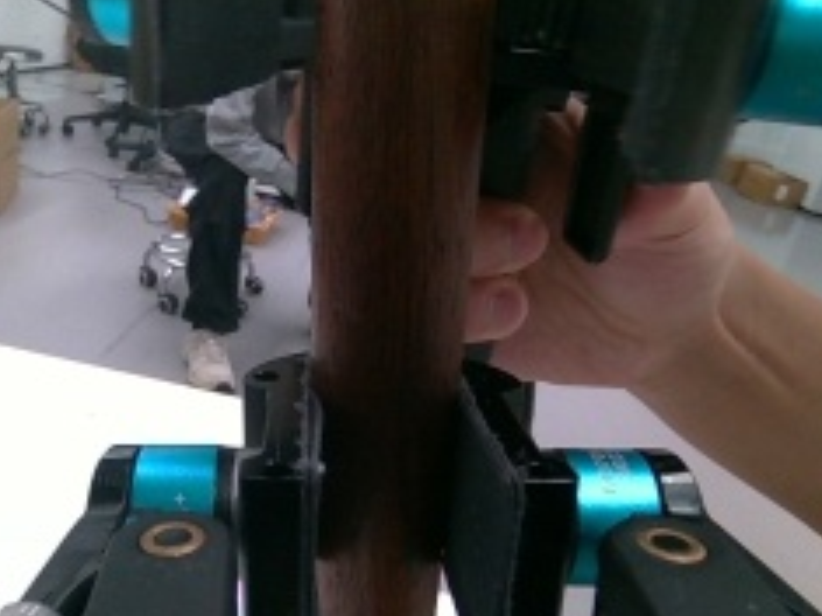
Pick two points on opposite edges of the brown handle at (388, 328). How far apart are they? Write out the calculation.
Actual size ≈ 1.5 cm
Edges: (315, 322), (458, 335)
Size in the image = √((458 − 315)² + (335 − 322)²) = 144 px
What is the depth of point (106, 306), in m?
2.34
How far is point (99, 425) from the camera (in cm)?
53.7
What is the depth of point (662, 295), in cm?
20.9
